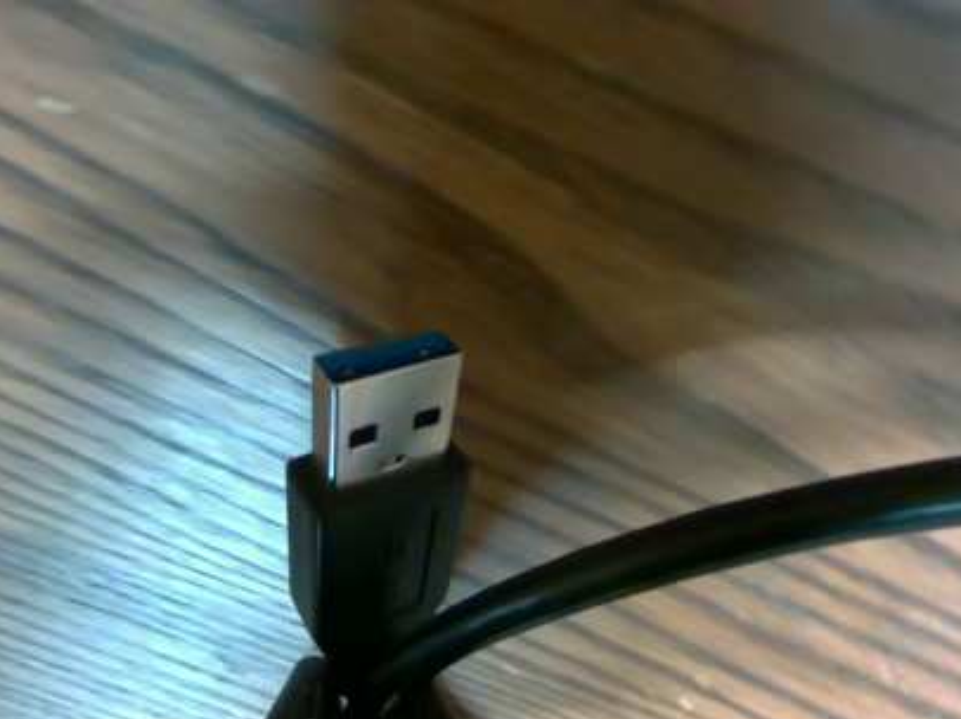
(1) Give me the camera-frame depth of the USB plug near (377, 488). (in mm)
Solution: The USB plug near (377, 488) sits about 79 millimeters away.
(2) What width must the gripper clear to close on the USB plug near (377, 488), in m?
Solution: My estimate is 0.02 meters.
